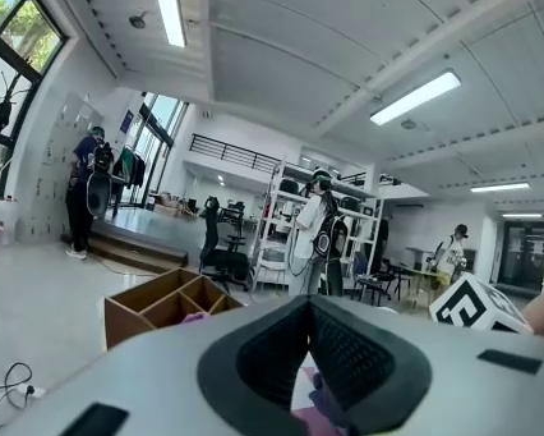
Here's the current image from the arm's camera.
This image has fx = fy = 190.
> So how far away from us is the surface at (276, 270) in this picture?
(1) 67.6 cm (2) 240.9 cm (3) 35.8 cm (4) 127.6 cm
2
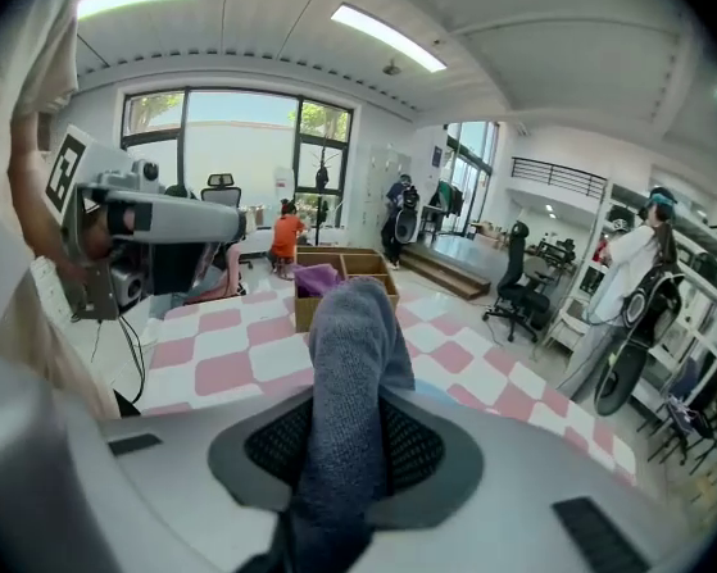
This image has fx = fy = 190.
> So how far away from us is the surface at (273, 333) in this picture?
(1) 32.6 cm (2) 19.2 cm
1
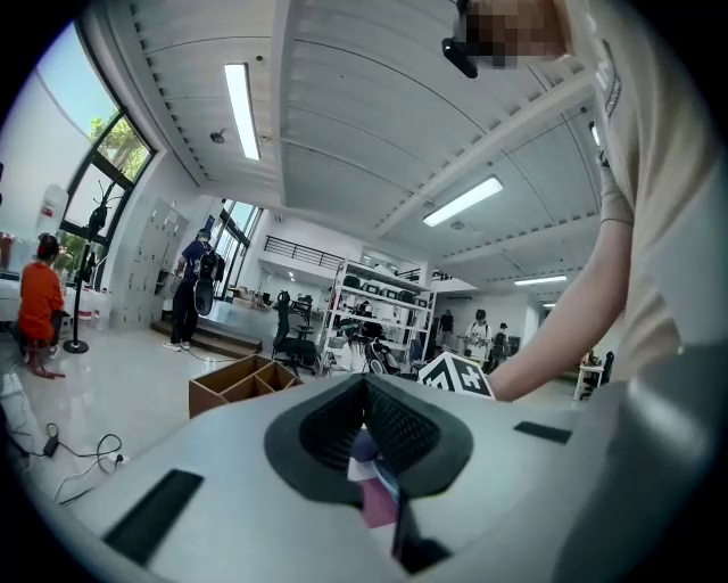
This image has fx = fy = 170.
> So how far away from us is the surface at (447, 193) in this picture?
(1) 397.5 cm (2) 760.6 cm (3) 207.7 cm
3
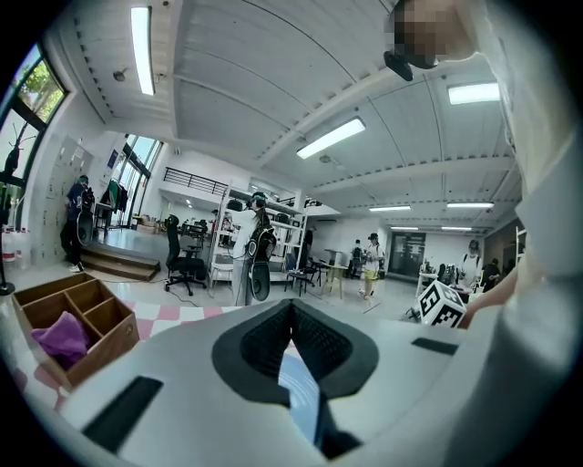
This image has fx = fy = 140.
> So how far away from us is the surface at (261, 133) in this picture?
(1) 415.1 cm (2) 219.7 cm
2
